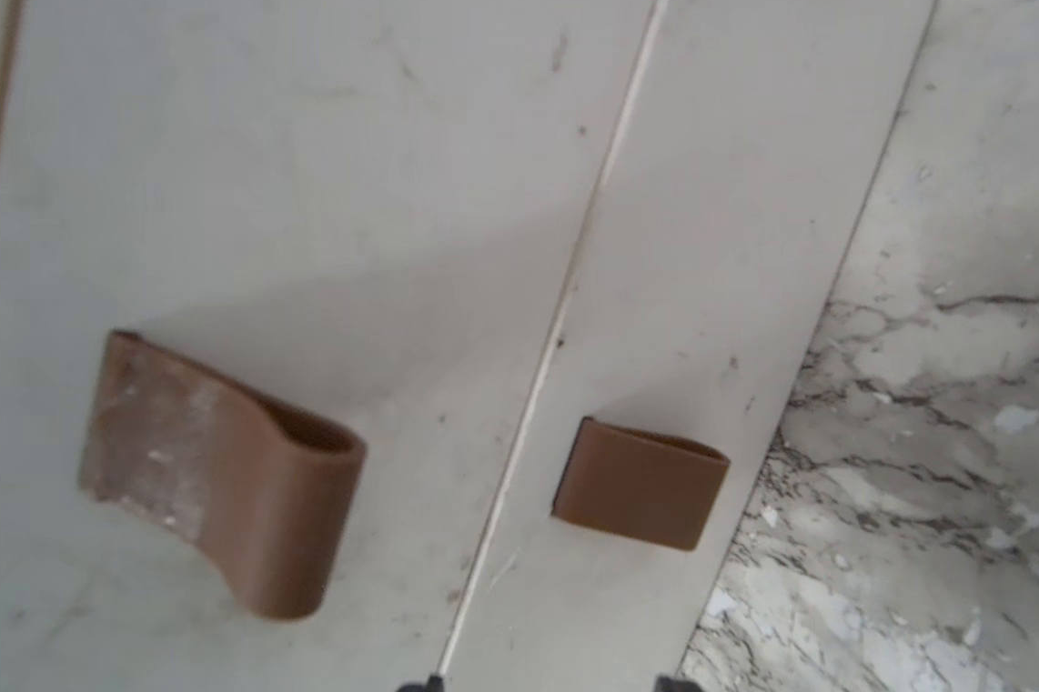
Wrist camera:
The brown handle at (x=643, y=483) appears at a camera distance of 0.125 metres.
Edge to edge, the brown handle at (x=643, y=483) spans 0.021 metres.
